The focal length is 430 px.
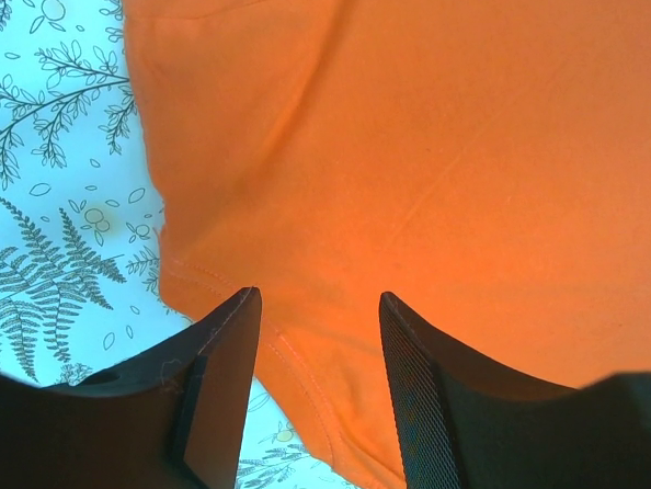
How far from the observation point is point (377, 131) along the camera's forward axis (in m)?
0.225

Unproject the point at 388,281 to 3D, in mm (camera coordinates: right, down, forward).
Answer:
(38, 22, 261)

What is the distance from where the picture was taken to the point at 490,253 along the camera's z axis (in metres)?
0.267

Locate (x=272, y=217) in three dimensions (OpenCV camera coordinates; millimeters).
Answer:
(-28, -14, 231)

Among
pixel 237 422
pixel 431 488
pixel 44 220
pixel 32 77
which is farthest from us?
pixel 44 220

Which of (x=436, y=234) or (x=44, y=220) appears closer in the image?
(x=44, y=220)

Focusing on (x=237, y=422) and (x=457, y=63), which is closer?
(x=237, y=422)

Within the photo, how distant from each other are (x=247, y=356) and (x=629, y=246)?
0.276 meters

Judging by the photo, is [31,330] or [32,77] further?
[31,330]

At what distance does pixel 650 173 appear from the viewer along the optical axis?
0.266 m

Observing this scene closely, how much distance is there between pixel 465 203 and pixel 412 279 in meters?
0.055

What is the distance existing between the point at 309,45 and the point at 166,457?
0.618 ft

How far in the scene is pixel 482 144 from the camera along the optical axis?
239 mm

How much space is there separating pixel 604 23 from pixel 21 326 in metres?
0.354

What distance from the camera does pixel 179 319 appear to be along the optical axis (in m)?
0.249

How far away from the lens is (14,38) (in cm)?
18.3

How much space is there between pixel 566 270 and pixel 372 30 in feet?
0.645

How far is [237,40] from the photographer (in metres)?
0.195

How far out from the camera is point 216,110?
0.669ft

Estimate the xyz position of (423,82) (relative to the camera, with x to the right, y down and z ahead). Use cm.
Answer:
(5.0, -8.3, 22.0)

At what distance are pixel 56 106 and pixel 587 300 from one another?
33.9 cm

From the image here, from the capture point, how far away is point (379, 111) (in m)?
0.222

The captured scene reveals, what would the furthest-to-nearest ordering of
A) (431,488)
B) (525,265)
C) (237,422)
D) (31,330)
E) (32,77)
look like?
(525,265)
(31,330)
(32,77)
(237,422)
(431,488)
